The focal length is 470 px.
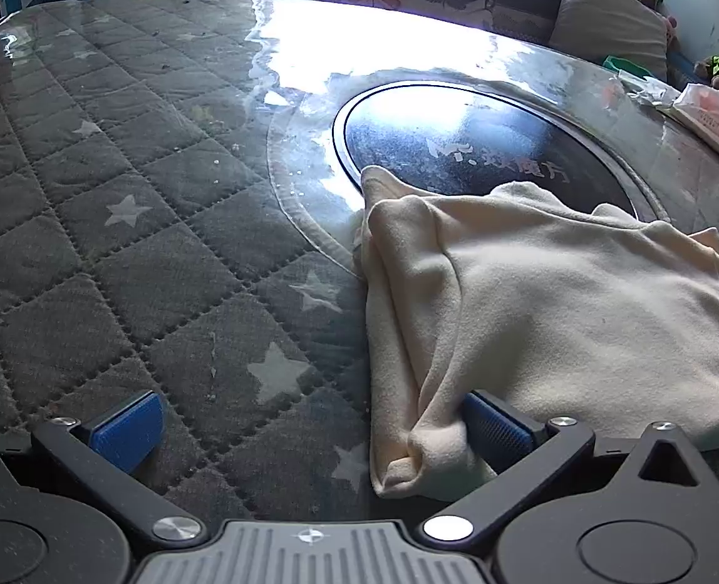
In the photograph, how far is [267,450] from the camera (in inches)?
6.04

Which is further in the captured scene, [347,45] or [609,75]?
[609,75]

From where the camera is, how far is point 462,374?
0.158 meters

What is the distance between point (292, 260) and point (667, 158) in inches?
17.33

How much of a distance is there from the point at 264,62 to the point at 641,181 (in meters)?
0.348

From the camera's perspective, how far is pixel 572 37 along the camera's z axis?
1657 millimetres

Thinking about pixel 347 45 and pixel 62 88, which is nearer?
pixel 62 88

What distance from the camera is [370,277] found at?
0.666 feet

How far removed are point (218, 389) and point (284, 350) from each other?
0.101ft

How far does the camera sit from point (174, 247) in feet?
0.673

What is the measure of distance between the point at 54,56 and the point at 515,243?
440mm

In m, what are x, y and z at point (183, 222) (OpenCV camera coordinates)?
(-0.087, -0.035, 0.218)

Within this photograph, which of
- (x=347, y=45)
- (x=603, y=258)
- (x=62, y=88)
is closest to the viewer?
(x=603, y=258)

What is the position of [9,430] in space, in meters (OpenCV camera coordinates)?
(-0.129, 0.054, 0.132)

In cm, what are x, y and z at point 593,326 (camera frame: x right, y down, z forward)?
(10.5, 1.6, 19.0)

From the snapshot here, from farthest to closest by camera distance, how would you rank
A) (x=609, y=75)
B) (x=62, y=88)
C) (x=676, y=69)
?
(x=676, y=69), (x=609, y=75), (x=62, y=88)

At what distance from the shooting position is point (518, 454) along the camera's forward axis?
10.6 centimetres

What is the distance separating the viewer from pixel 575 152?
359 mm

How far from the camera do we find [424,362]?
16.7 cm

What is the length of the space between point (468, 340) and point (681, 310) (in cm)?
15.0

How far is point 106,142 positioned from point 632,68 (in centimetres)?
207.7

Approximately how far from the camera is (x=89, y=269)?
187 mm
